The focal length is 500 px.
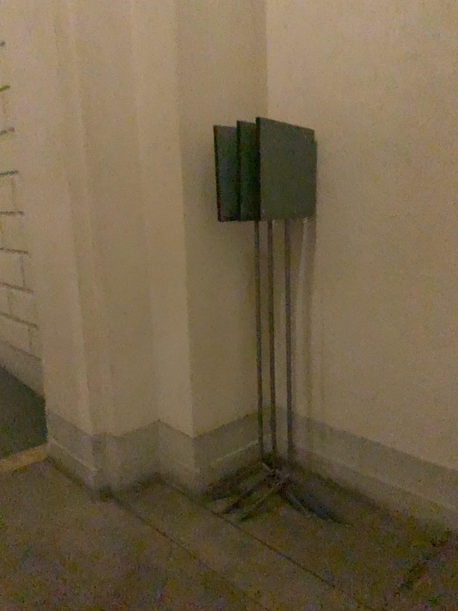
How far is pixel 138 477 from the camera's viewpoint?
2.67 m

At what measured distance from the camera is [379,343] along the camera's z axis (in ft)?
7.70

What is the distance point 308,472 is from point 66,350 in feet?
4.80

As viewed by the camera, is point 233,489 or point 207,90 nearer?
point 207,90

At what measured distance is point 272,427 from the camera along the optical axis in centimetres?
293

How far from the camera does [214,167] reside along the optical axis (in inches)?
91.7

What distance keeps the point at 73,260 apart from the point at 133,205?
392mm

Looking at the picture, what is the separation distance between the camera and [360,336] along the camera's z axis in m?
2.42

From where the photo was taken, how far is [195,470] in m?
2.60

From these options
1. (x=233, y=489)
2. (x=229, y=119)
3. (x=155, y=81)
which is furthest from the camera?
(x=233, y=489)

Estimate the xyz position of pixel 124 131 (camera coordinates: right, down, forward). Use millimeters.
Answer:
(-496, -798, 2404)

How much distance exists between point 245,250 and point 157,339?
25.5 inches

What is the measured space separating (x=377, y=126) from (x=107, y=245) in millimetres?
1355

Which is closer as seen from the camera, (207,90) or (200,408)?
(207,90)

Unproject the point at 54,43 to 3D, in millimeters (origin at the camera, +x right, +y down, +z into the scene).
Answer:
(-782, -1155, 2279)

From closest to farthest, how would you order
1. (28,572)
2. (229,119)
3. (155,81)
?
(28,572)
(155,81)
(229,119)

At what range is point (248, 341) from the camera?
9.04 ft

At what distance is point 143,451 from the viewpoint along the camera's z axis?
2.64 meters

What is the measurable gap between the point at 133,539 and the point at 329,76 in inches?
89.4

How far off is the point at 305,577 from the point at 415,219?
1522 mm

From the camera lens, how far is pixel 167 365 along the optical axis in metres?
2.61

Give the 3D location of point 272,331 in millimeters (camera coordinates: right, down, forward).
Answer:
(242, 182, 2783)
